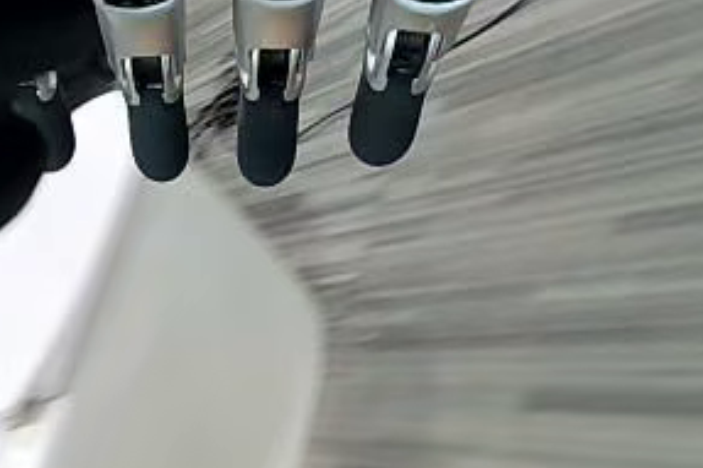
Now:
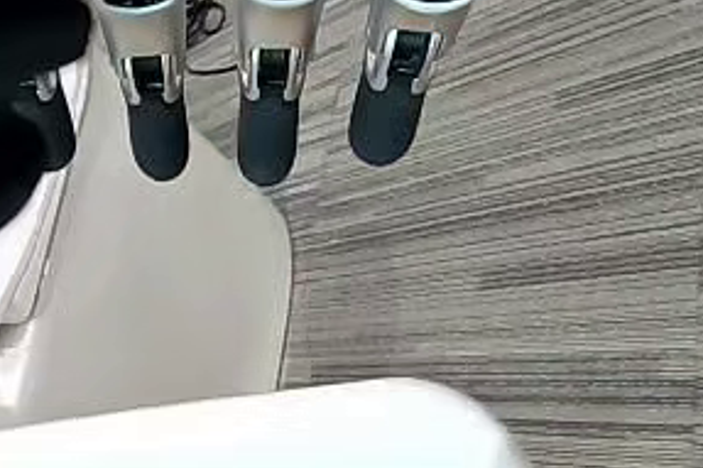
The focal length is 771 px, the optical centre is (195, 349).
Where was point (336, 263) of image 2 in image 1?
[371, 361]
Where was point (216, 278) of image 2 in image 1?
[247, 365]
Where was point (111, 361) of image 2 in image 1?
[132, 447]
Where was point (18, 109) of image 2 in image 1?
on the gripper
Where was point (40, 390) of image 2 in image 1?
out of view
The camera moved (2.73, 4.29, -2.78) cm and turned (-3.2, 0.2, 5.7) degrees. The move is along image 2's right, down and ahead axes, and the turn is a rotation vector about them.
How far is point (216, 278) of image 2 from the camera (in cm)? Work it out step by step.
In image 1: (247, 365)
Lens distortion: small
Without the rotation = (247, 365) rotated by (3.2, -0.2, -5.7) degrees = (244, 317)
Disparity in y = 317 − 278 = 39 px
Pixels from centre = 317 − 349 = -32 px
Depth = (focal length × move down − pixels from centre × move ahead) ÷ disparity = (771 × 4.29 − (-32) × (-2.78)) ÷ 39 = (3307.59 − 88.96) ÷ 39 = 3218.63 ÷ 39 = 82.5 cm
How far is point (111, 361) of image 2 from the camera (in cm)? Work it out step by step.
In image 1: (132, 447)
Lens distortion: small
Without the rotation = (132, 447) rotated by (3.2, -0.2, -5.7) degrees = (138, 409)
Disparity in y = 409 − 361 = 48 px
Pixels from centre = 409 − 349 = 60 px
Depth = (focal length × move down − pixels from centre × move ahead) ÷ disparity = (771 × 4.29 − 60 × (-2.78)) ÷ 48 = (3307.59 − (-166.8)) ÷ 48 = 3474.39 ÷ 48 = 72.4 cm
